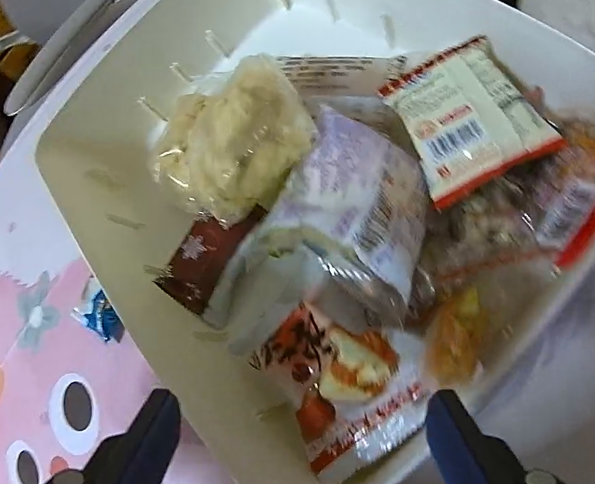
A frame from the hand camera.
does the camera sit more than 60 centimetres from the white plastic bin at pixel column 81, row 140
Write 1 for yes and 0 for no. 0
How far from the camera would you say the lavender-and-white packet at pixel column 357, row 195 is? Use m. 0.162 metres
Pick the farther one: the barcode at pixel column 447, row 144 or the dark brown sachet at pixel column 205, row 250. the dark brown sachet
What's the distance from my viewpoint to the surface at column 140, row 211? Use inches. 12.1 inches
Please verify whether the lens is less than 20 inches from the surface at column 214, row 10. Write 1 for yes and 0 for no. 1
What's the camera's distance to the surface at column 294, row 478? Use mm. 167 millimetres
